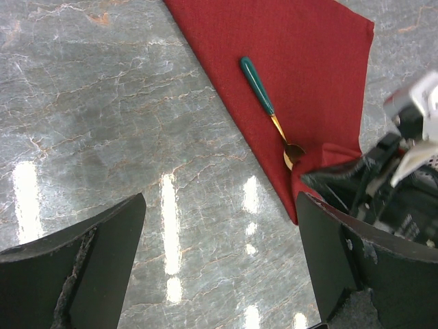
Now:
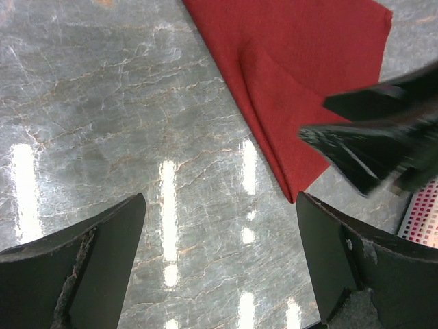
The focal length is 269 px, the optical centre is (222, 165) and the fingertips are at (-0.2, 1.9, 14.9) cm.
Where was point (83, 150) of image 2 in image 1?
[82, 156]
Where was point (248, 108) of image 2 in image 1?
[240, 116]
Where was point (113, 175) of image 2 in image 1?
[111, 180]
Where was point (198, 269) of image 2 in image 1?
[194, 271]
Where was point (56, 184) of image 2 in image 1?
[57, 188]
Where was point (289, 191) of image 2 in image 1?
[283, 194]
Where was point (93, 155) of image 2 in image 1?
[92, 160]
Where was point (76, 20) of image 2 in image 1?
[76, 38]
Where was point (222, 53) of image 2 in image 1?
[212, 64]
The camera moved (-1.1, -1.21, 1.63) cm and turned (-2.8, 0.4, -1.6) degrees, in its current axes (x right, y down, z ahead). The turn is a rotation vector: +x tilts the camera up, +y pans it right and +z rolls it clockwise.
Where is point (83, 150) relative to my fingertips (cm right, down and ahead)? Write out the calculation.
Match in image 1: (82, 156)
Lens distortion: small
Without the rotation = (82, 156) rotated by (2.8, -0.4, 1.6) degrees = (80, 139)
Disparity in y = 139 − 150 = -11 px
Pixels from centre = 139 − 165 = -26 px
Depth = (focal length × move down − pixels from centre × move ahead) ÷ disparity = (269 × (-1.21) − (-26) × 1.63) ÷ (-11) = (-325.49 − (-42.38)) ÷ (-11) = -283.11 ÷ (-11) = 25.7 cm
Right of the camera ≈ -13.5 cm
Down from the camera ≈ -1.5 cm
From the fingertips = (right, down, depth) − fingertips = (-13.5, -1.5, 25.7) − (-0.2, 1.9, 14.9) = (-13.3, -3.4, 10.8) cm
Would the fingertips close on that exact spot? no
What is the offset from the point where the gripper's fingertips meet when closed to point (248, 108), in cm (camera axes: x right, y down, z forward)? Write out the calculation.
Match in image 1: (240, 116)
Lens distortion: small
Without the rotation = (240, 116) rotated by (2.8, -0.4, 1.6) degrees = (240, 103)
Disparity in x = 240 − 248 = -8 px, too small to triangulate
Depth by eye ≈ 32.6 cm
Right of the camera = (x − centre x) × depth ÷ focal length = (248 − 222) × 32.6 ÷ 269 = 3.2 cm
Down from the camera = (y − centre y) × depth ÷ focal length = (108 − 165) × 32.6 ÷ 269 = -6.9 cm
From the fingertips = (right, down, depth) − fingertips = (3.2, -6.9, 32.6) − (-0.2, 1.9, 14.9) = (3.4, -8.8, 17.7) cm
Would the fingertips close on that exact spot? no
